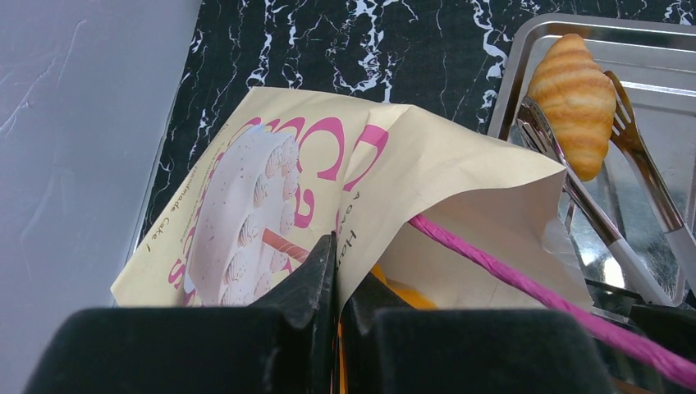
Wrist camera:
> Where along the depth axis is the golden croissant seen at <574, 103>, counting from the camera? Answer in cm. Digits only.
28.7
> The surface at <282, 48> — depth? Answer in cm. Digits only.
44.6
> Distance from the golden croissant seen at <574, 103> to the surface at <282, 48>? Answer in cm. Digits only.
32.9
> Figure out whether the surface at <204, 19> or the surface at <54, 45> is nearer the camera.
surface at <54, 45>
